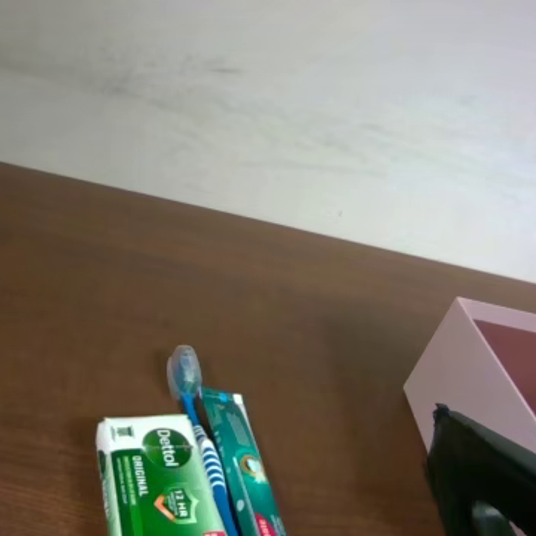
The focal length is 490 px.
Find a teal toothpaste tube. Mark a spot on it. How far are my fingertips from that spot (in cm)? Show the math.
Where the fingertips would meet: pixel (195, 440), depth ≈ 9.5 cm
Teal toothpaste tube: pixel (250, 490), depth ≈ 26.5 cm
Forward = object depth - fingertip depth = 26.5 - 9.5 = 17.0 cm
Right of the fingertips ≈ 2.9 cm
Down from the fingertips ≈ 8.8 cm
Total distance = √(forward² + right² + down²) = √(17.0² + 2.9² + 8.8²) = 19.4 cm
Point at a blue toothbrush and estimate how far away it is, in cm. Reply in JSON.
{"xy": [185, 374], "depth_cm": 33.1}
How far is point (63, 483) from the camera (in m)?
0.27
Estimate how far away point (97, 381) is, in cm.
33.6
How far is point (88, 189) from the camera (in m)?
0.61
